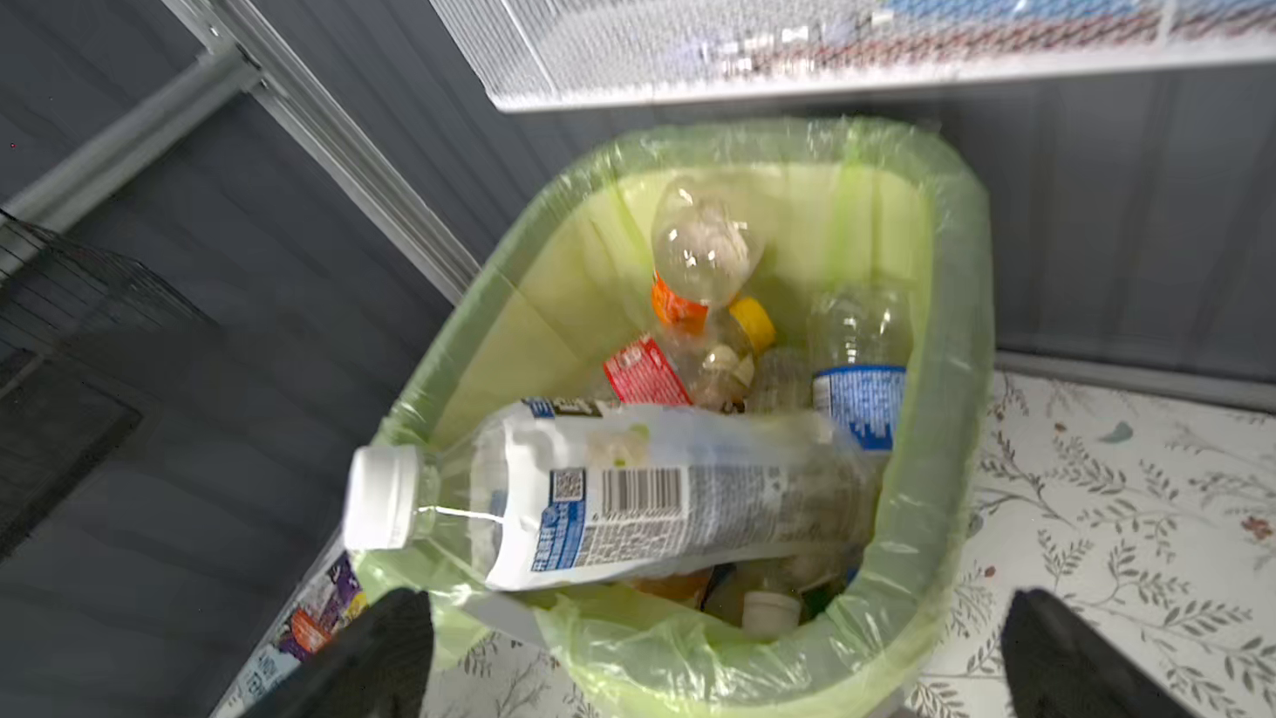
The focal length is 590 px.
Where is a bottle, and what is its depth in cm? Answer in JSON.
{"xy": [857, 325], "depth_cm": 34.7}
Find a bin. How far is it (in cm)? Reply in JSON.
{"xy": [869, 205], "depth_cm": 31.3}
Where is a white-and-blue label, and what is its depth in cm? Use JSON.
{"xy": [857, 394], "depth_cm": 31.1}
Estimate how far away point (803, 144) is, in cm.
31.0
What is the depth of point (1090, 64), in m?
0.201
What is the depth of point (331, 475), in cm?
71.7
